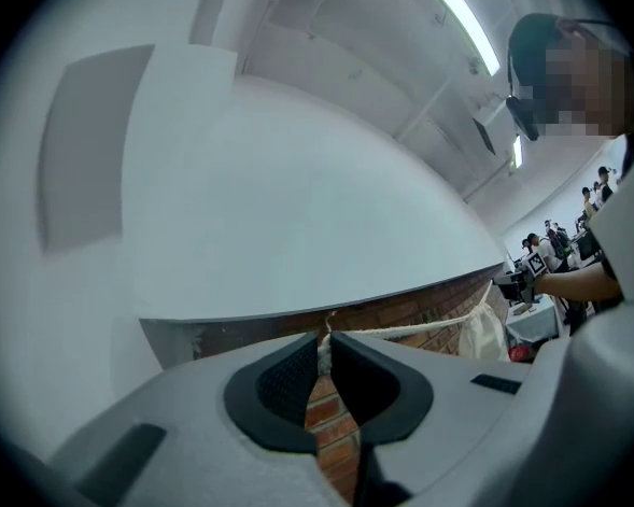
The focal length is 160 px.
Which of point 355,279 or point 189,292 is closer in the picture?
point 189,292

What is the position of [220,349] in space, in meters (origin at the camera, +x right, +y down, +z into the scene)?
(-0.192, 0.189, 0.267)

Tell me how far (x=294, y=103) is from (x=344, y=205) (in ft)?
2.65

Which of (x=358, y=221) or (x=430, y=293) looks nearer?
(x=358, y=221)

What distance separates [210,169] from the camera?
276 millimetres

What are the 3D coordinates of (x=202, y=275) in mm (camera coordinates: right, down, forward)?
(-154, 29, 193)

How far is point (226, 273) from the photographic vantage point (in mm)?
210

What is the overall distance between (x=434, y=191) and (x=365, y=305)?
1.22m

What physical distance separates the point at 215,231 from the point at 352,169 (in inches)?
19.87

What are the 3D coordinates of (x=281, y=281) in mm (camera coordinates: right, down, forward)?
(-54, 42, 241)

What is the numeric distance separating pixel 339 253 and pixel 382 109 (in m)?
1.84

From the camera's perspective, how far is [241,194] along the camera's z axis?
0.929ft

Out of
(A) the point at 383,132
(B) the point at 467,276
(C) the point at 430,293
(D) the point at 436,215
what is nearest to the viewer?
(C) the point at 430,293

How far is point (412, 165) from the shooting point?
3.922ft

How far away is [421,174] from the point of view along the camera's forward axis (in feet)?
3.79

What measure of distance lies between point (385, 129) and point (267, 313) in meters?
2.08

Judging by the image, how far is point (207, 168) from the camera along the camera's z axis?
0.899 feet

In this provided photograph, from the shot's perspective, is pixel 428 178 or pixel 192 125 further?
pixel 428 178

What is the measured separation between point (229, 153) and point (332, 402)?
62.5 cm

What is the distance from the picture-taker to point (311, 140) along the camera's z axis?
530 millimetres

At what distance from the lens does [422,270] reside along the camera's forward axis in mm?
431

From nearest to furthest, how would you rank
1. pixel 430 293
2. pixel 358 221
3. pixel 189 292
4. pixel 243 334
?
pixel 189 292 → pixel 243 334 → pixel 358 221 → pixel 430 293

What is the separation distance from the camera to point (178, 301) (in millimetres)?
164
